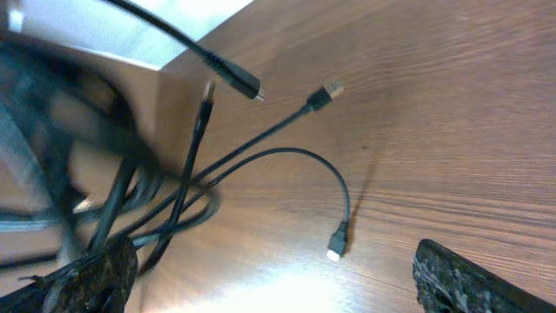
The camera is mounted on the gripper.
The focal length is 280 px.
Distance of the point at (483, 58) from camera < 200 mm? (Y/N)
N.

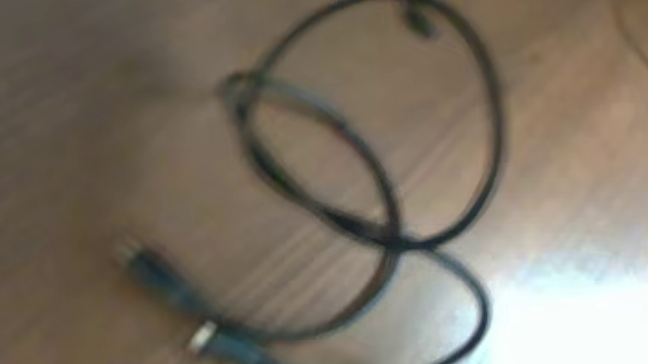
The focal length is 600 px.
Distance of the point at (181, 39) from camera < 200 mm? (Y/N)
N.

